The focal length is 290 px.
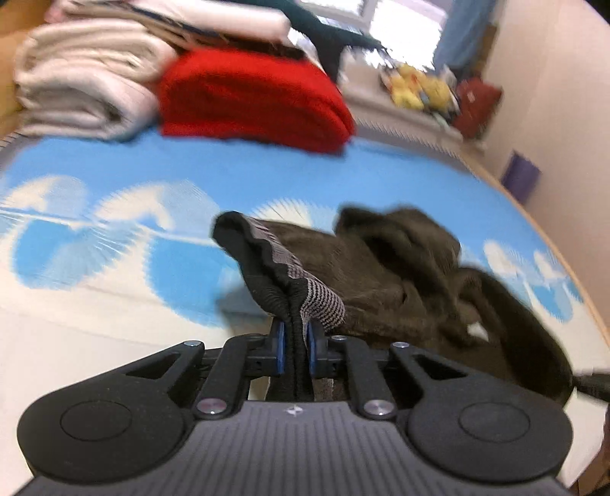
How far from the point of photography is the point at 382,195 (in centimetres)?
71.1

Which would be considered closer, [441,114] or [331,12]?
[441,114]

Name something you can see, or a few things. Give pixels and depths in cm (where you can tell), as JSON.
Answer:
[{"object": "bed", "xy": [95, 343], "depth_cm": 26.9}, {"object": "grey-striped waistband", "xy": [300, 289]}, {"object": "dark brown corduroy pants", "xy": [400, 282]}, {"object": "red folded blanket", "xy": [248, 99], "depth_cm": 64.1}]

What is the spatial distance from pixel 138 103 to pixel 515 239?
48.38 inches

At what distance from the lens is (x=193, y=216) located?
479 mm

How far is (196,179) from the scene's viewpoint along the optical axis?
56.8cm

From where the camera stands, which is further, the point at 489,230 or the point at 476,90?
the point at 476,90

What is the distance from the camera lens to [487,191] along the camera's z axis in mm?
1008

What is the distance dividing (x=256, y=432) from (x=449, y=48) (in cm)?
211.2

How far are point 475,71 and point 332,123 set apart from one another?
153.6cm

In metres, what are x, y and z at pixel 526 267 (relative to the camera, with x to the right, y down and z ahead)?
(0.693, 0.038, 0.652)

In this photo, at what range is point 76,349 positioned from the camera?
0.829ft

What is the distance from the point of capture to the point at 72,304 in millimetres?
291

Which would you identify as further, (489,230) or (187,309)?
(489,230)

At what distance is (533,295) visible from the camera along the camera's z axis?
1.837 feet

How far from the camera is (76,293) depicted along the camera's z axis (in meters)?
0.305

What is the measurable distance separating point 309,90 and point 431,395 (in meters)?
0.740

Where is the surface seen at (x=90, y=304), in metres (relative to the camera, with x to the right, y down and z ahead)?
(-0.278, 0.066, 0.303)
